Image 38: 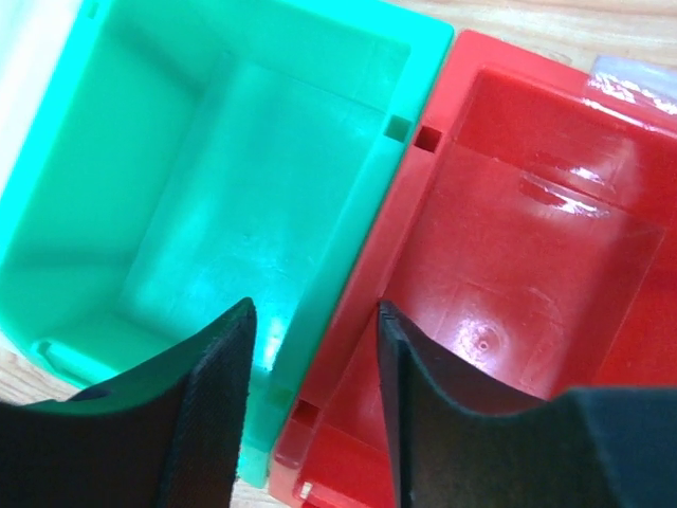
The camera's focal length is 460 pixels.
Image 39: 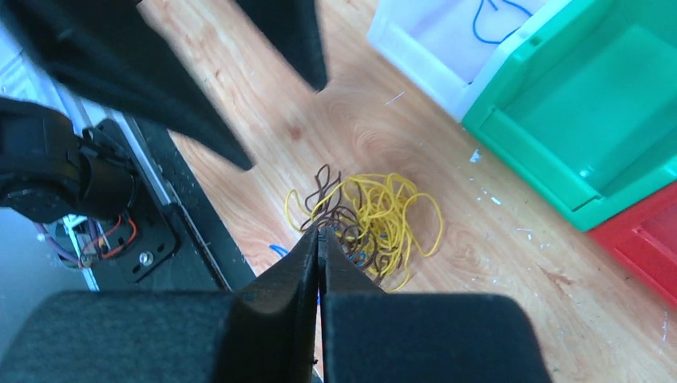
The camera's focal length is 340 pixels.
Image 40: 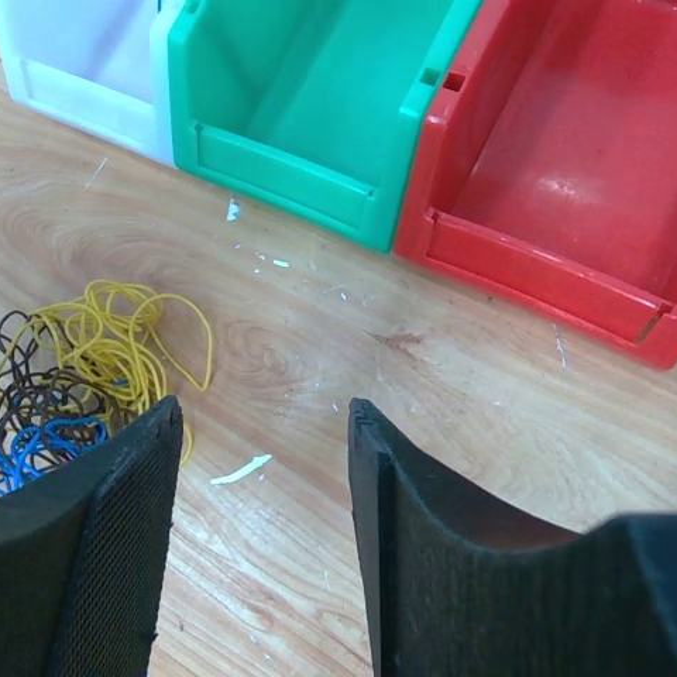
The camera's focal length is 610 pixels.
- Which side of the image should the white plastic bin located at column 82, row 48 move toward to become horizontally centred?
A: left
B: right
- B
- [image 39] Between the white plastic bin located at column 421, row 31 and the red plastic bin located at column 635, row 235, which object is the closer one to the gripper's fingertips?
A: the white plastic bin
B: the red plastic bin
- B
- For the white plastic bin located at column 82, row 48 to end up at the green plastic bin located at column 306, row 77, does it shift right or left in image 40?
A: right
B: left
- A
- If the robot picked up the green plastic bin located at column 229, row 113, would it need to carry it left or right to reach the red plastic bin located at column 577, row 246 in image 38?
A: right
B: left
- A
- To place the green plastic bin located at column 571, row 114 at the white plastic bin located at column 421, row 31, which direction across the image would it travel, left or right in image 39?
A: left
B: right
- A
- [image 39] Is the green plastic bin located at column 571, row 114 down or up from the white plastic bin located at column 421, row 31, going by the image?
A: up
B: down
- B
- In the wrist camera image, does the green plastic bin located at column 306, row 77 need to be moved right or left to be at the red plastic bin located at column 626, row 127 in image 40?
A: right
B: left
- A
